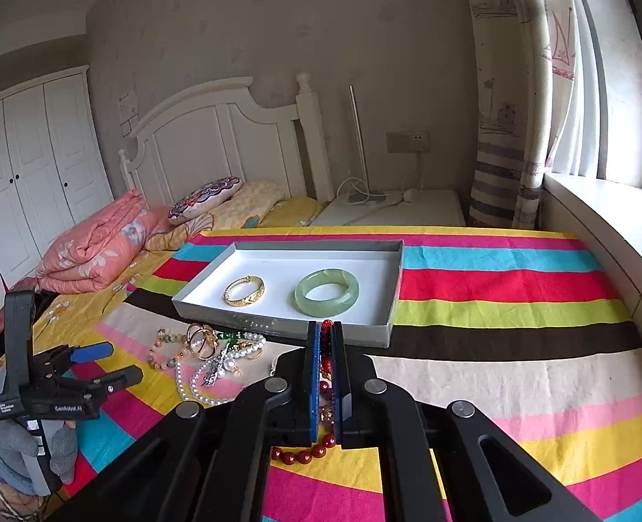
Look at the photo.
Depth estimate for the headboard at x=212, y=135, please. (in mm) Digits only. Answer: 1261
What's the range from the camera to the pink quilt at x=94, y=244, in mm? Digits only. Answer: 896
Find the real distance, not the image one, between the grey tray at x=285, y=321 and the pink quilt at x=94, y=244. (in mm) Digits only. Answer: 1114
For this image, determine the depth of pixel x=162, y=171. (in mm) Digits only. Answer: 1506
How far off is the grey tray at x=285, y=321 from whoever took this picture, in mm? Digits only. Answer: 282
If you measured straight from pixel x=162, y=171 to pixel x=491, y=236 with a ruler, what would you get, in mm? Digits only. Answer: 1776
